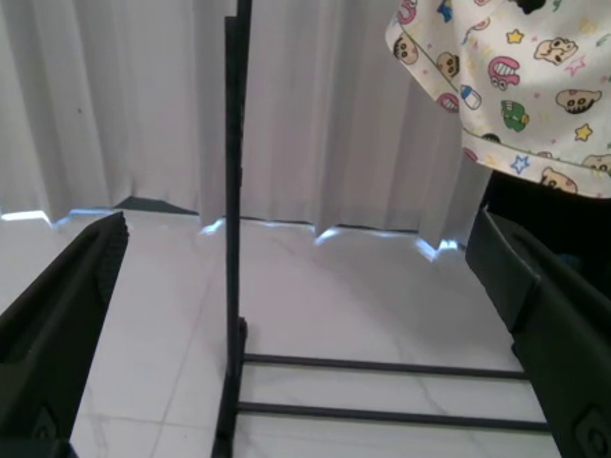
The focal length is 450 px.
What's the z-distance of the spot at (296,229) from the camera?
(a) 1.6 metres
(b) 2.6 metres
a
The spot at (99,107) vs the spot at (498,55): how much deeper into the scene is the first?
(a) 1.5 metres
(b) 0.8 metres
b
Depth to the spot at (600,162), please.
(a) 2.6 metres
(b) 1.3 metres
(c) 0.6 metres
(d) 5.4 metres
c
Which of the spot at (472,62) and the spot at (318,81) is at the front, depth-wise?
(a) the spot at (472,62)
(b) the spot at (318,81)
a
